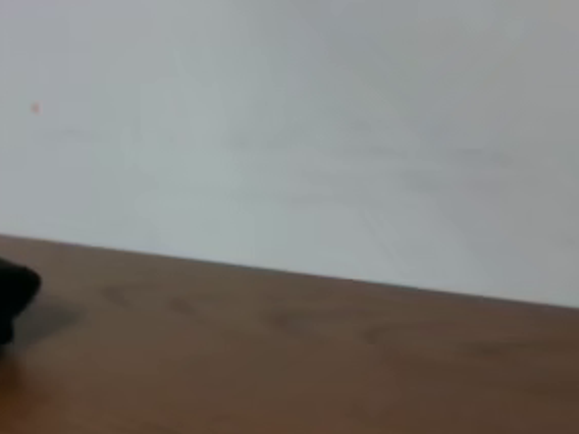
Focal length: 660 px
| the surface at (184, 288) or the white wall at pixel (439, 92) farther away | the surface at (184, 288) |
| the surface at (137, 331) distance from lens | 627 millimetres |
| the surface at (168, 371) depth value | 552 millimetres |
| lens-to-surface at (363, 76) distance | 619 millimetres |
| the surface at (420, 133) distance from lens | 605 millimetres |
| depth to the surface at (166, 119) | 743 millimetres |
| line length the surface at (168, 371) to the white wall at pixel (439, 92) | 332 millimetres |
